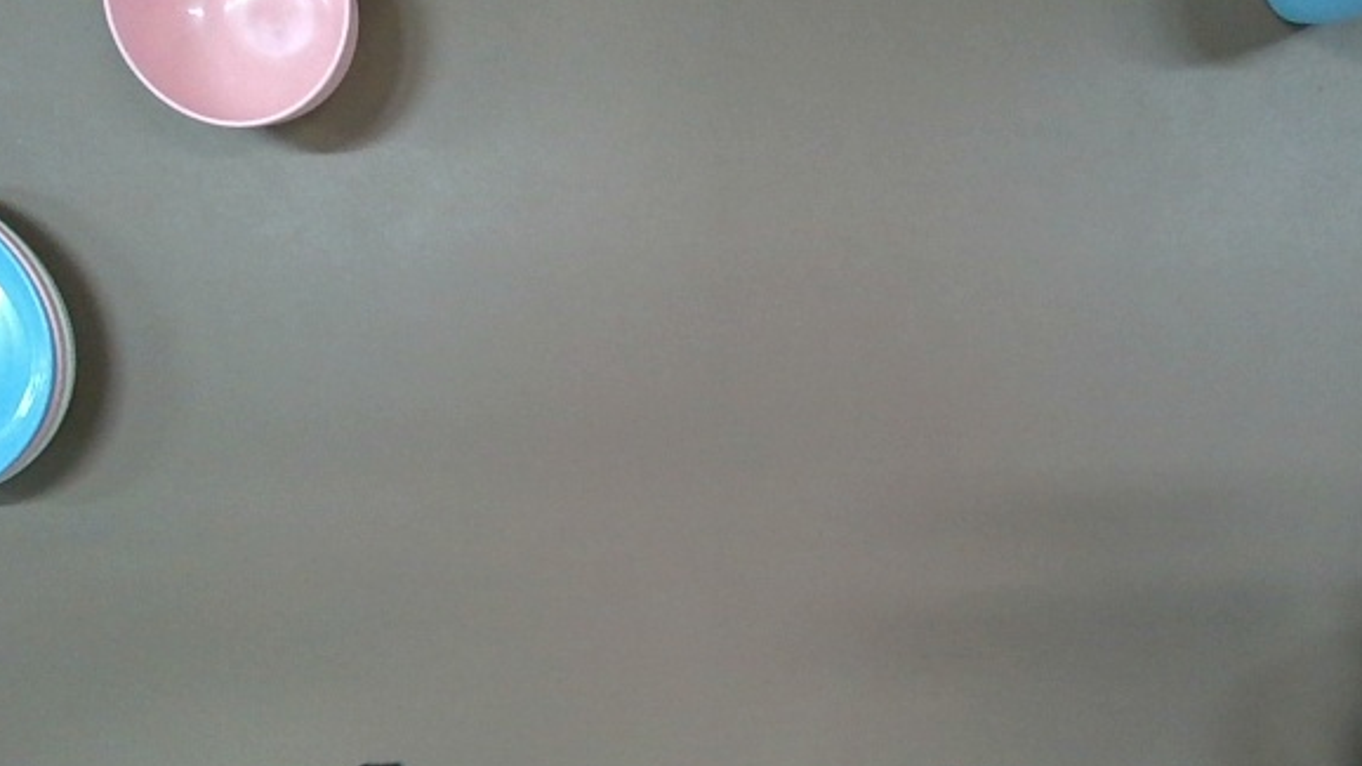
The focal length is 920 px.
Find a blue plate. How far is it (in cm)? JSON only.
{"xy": [17, 321], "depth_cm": 56.0}
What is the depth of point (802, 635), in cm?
61.7
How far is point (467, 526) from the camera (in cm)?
60.4
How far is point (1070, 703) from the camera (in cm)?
62.7
